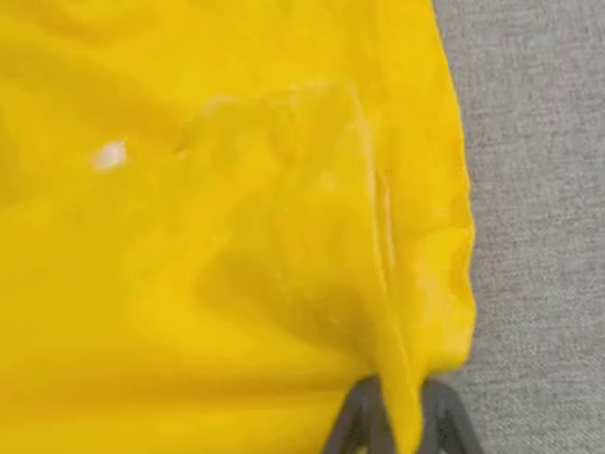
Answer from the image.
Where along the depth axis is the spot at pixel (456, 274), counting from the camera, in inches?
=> 6.3 in
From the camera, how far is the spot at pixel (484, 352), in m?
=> 0.168 m
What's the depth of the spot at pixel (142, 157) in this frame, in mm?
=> 196 mm
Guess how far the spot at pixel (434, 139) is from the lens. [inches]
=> 7.3 in
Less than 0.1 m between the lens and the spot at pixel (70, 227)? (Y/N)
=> N
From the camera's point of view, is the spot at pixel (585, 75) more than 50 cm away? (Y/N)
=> N
